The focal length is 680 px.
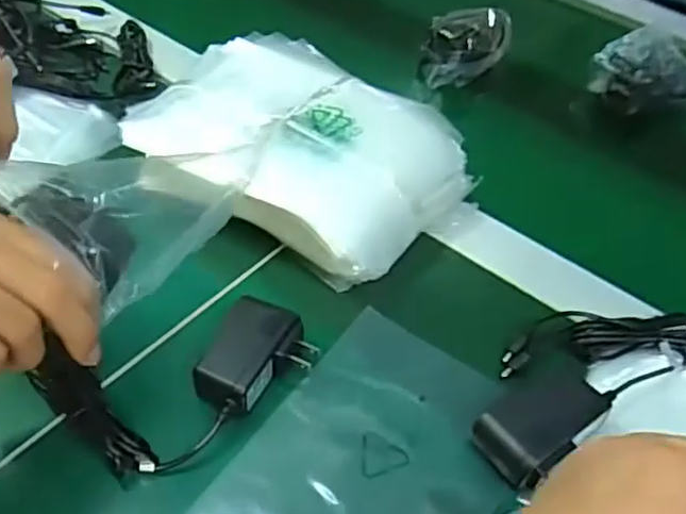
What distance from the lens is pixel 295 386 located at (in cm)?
42.0

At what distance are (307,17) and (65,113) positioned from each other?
78.8cm

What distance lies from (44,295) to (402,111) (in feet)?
1.03

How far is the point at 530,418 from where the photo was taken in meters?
0.41

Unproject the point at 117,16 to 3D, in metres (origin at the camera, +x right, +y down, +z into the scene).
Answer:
(-0.226, -0.241, 0.678)

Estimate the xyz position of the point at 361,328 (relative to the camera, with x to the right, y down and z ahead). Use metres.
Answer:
(0.012, 0.048, 0.458)

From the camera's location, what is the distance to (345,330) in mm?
456

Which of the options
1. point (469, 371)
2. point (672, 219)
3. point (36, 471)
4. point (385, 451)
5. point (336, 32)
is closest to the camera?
point (36, 471)

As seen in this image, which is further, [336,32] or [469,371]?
[336,32]

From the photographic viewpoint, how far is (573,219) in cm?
105.3

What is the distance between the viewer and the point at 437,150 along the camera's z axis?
1.705ft

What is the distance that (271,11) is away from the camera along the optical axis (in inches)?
50.70

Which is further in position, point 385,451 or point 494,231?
point 494,231

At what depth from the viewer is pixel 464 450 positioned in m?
0.40

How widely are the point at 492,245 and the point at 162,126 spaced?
10.45 inches

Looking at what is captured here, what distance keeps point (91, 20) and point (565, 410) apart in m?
0.56

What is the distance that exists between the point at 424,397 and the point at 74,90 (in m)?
0.40

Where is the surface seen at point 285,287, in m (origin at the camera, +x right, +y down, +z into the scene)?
(-0.041, 0.022, 0.483)

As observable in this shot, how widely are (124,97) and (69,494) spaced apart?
0.37 m

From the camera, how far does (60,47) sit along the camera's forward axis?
24.54 inches

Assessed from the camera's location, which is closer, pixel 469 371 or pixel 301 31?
pixel 469 371

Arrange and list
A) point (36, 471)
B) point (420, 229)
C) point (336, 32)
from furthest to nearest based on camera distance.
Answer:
1. point (336, 32)
2. point (420, 229)
3. point (36, 471)

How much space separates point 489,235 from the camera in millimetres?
536
